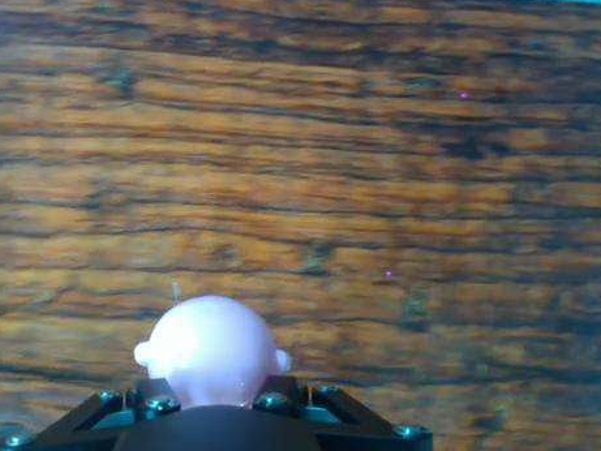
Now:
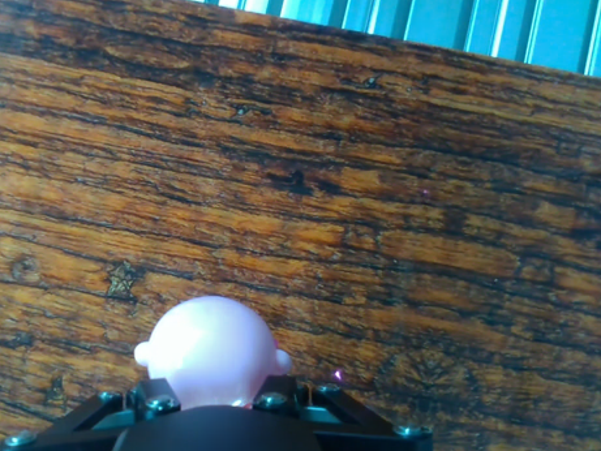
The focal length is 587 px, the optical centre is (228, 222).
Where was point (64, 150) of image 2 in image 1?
[250, 144]
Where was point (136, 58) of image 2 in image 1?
[309, 44]
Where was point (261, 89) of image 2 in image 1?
[432, 61]
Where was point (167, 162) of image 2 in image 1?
[347, 143]
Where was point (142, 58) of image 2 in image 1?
[315, 43]
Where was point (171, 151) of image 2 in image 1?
[350, 133]
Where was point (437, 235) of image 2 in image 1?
[597, 181]
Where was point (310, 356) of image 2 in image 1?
[489, 303]
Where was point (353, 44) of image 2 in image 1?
[518, 8]
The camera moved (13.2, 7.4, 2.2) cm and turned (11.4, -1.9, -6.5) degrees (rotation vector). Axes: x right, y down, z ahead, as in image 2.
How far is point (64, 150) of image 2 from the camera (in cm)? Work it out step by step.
Match in image 1: (250, 144)
Lens distortion: small
Corrected for the turn = (250, 144) rotated by (-11.4, 1.9, 6.5) degrees = (271, 265)
Shift in x = 271 − 64 = 207 px
Pixels from centre = 271 − 228 = 43 px
Depth = (focal length × move right − pixels from centre × move ahead) ÷ shift = (587 × 13.2 − 43 × 2.2) ÷ 207 = (7748.4 − 94.6) ÷ 207 = 7653.8 ÷ 207 = 37.0 cm
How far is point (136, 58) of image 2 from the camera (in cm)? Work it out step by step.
Match in image 1: (309, 44)
Lens distortion: small
Corrected for the turn = (309, 44) rotated by (-11.4, 1.9, 6.5) degrees = (338, 176)
Shift in x = 338 − 136 = 202 px
Pixels from centre = 338 − 228 = 110 px
Depth = (focal length × move right − pixels from centre × move ahead) ÷ shift = (587 × 13.2 − 110 × 2.2) ÷ 202 = (7748.4 − 242) ÷ 202 = 7506.4 ÷ 202 = 37.2 cm
